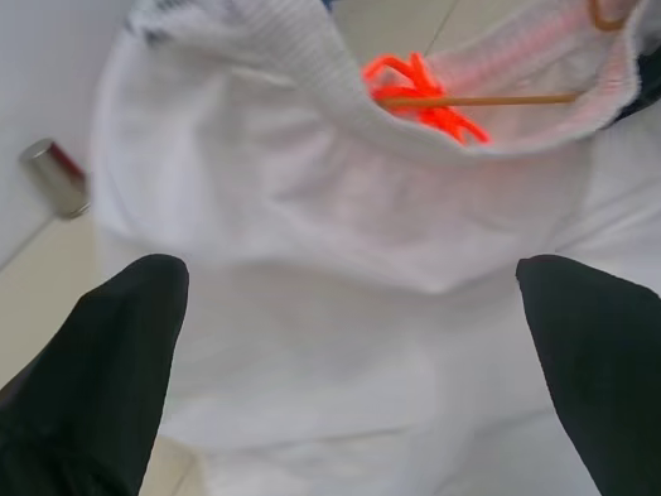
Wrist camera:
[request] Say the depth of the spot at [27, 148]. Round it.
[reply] I'd estimate 58 centimeters.
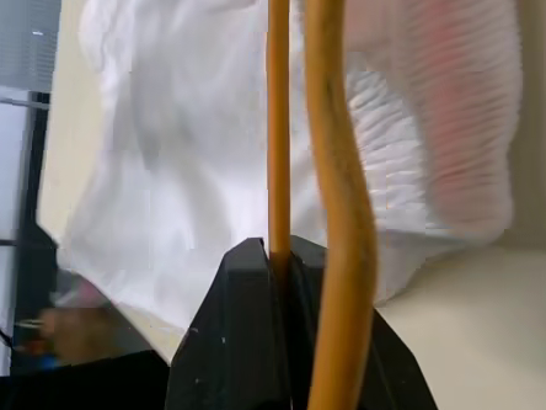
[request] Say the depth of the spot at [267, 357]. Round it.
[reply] I'd estimate 6 centimeters.
